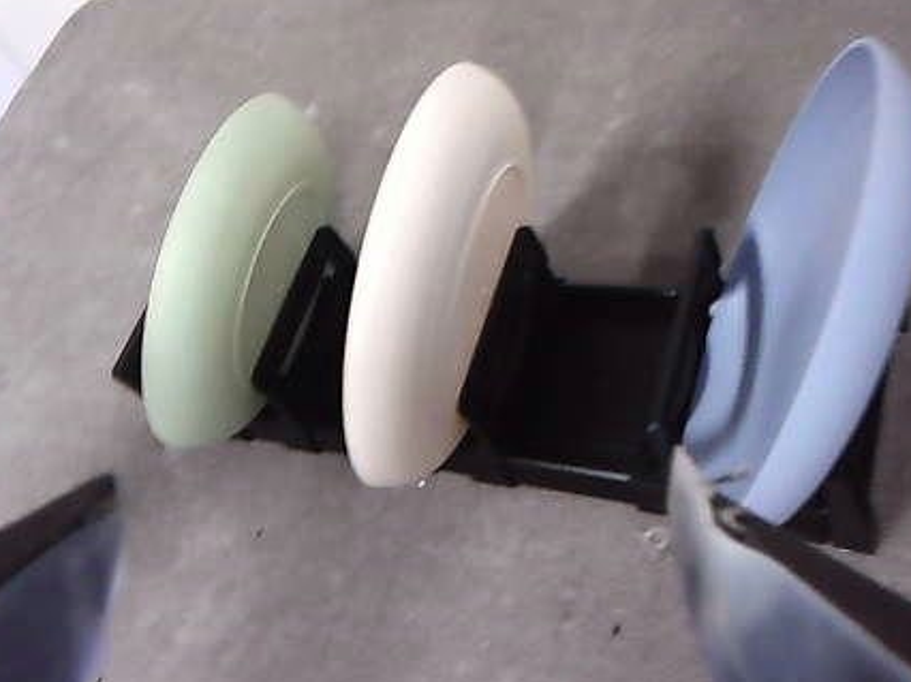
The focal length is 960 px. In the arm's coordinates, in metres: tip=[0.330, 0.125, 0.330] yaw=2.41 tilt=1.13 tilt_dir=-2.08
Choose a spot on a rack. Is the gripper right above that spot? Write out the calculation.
Rack: at (593, 370)
Where the gripper would land: below the picture
Gap right in the picture ≈ -0.028 m
Gap up in the picture ≈ 0.233 m
Picture right, in the arm's axes = (cos(yaw), sin(yaw)) = (cos(2.41), sin(2.41)) = (-0.744, 0.668)
Picture up, in the arm's axes = (-sin(yaw), cos(yaw)) = (-0.668, -0.744)
Move = gap right × picture right + gap up × picture up = -0.028 × (-0.744, 0.668) + 0.233 × (-0.668, -0.744) = (-0.135, -0.192) m
Goal = tip + move = (0.330, 0.125) + (-0.135, -0.192) = (0.195, -0.067) m
Distance to move = √((-0.135)² + (-0.192)²) = 0.235 m
Lined up (within 0.02 m)? 0.235 ≥ 0.02, so no
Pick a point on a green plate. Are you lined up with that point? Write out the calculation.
Green plate: at (227, 306)
Where the gripper would land: below the picture
Gap right in the picture ≈ -0.174 m
Gap up in the picture ≈ 0.235 m
Picture right, in the arm's axes = (cos(yaw), sin(yaw)) = (cos(2.41), sin(2.41)) = (-0.744, 0.668)
Picture up, in the arm's axes = (-sin(yaw), cos(yaw)) = (-0.668, -0.744)
Move = gap right × picture right + gap up × picture up = -0.174 × (-0.744, 0.668) + 0.235 × (-0.668, -0.744) = (-0.028, -0.291) m
Goal = tip + move = (0.330, 0.125) + (-0.028, -0.291) = (0.302, -0.166) m
Distance to move = √((-0.028)² + (-0.291)²) = 0.292 m
Lined up (within 0.02 m)? 0.292 ≥ 0.02, so no
